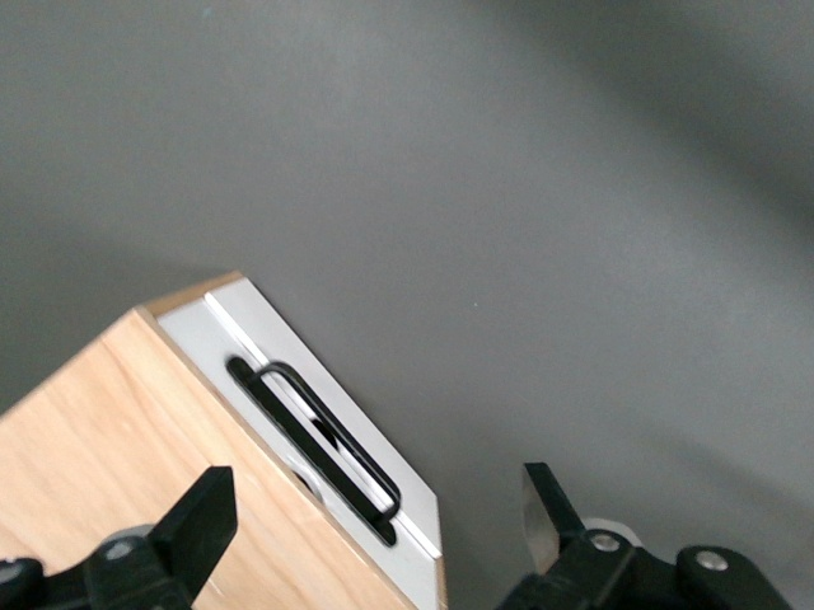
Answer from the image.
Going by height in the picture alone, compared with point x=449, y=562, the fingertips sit higher.
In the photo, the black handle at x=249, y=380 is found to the left of the gripper.
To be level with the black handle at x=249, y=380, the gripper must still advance 213 millimeters.
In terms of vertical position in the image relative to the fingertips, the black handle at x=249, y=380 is further up.
